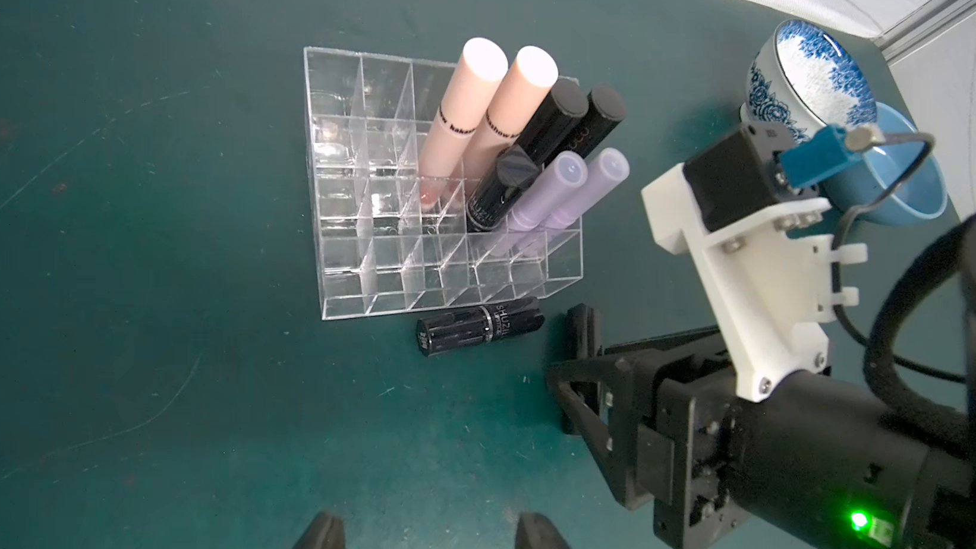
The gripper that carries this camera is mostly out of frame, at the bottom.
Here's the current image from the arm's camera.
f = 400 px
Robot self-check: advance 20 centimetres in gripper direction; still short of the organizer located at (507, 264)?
No
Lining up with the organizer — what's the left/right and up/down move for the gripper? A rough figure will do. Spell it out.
Five centimetres to the right, zero centimetres up
